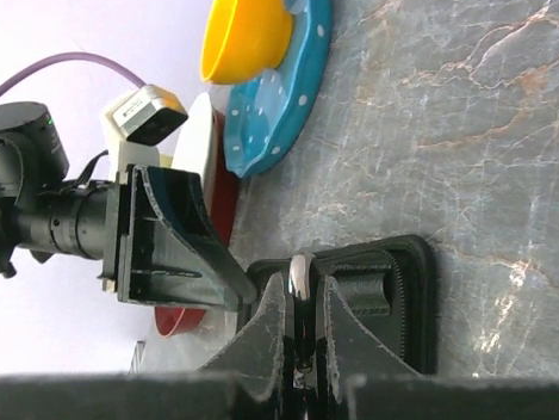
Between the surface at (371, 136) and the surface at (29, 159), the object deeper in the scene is the surface at (29, 159).
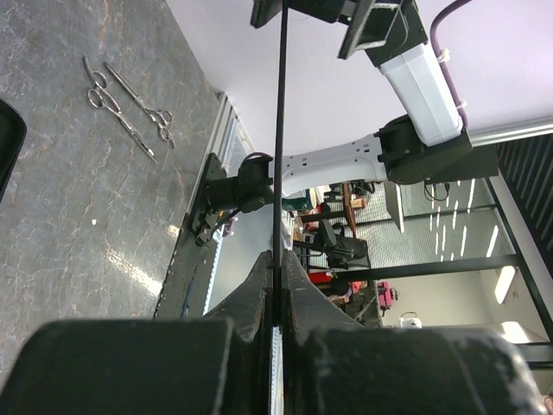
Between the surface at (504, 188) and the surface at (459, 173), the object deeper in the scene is the surface at (504, 188).
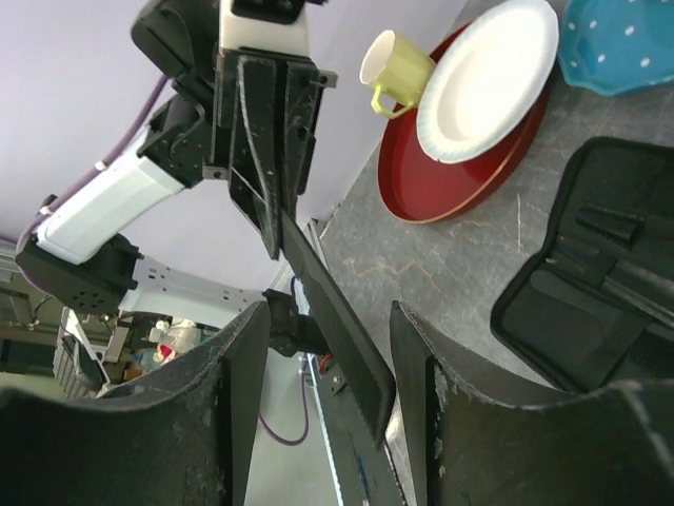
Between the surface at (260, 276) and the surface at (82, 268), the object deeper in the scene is the surface at (260, 276).
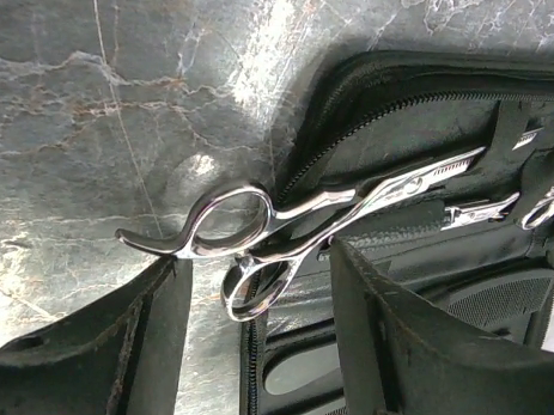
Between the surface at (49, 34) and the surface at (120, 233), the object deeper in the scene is the surface at (120, 233).
